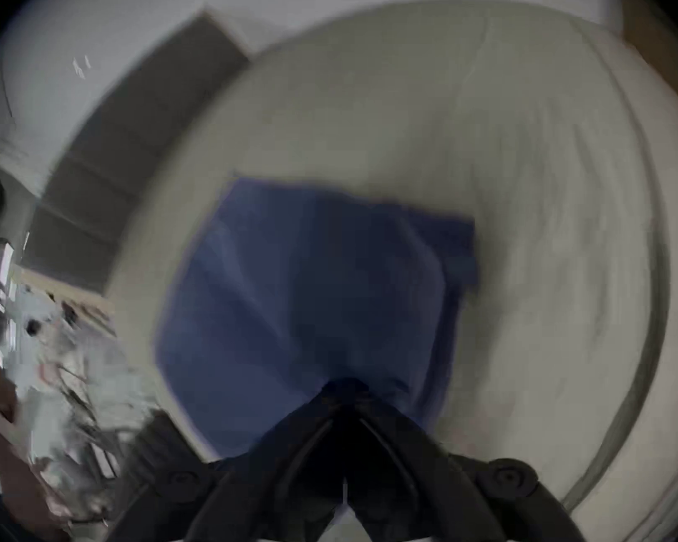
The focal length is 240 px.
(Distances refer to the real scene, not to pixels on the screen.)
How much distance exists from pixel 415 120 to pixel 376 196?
84 millimetres

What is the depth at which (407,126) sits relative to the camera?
0.559 ft

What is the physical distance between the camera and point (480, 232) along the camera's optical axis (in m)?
0.13

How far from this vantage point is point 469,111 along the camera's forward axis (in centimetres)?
15.2

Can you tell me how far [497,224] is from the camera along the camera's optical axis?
123 mm

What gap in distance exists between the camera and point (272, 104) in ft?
0.93

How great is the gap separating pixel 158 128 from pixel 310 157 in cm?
75.2

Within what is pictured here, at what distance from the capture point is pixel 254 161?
237 mm

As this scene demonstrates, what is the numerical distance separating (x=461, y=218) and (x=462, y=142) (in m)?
0.07

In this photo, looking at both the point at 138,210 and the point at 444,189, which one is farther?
the point at 138,210

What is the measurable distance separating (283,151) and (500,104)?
0.701ft

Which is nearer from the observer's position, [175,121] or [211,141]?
[211,141]

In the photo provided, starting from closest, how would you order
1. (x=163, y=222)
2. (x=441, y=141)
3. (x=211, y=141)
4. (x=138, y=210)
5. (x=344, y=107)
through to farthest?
(x=441, y=141), (x=344, y=107), (x=163, y=222), (x=211, y=141), (x=138, y=210)

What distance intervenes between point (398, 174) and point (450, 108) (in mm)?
90

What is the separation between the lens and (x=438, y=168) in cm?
14.7

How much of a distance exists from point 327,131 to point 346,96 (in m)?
0.06

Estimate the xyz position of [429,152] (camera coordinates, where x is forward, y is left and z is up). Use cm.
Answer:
(15.4, -6.6, 8.8)

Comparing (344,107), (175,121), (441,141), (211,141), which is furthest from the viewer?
(175,121)

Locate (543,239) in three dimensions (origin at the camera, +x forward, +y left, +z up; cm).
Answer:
(10.7, -12.2, 2.1)

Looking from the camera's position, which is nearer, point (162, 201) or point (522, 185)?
point (522, 185)

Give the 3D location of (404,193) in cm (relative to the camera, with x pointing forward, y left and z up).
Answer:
(15.4, -4.5, 5.4)

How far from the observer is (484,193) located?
0.13 meters

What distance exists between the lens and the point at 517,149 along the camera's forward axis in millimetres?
126
